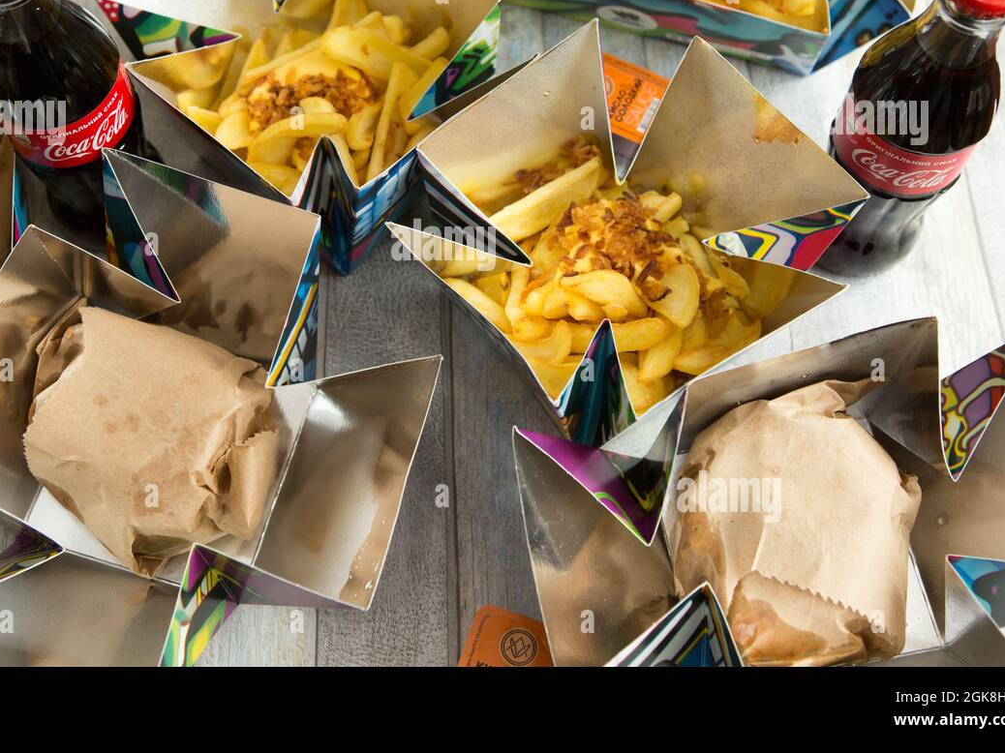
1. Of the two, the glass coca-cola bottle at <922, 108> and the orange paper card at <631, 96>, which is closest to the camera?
The glass coca-cola bottle.
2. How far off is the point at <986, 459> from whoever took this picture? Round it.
About 0.59 m from the camera.
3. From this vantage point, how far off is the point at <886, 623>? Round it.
I'd estimate 0.56 m.
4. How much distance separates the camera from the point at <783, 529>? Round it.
0.57 m, roughly.
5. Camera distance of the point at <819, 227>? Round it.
Around 0.61 m.
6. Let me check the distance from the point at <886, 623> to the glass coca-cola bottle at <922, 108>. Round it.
The distance is about 0.18 m.
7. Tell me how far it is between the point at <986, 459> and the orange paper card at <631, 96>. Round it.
Just about 0.22 m.
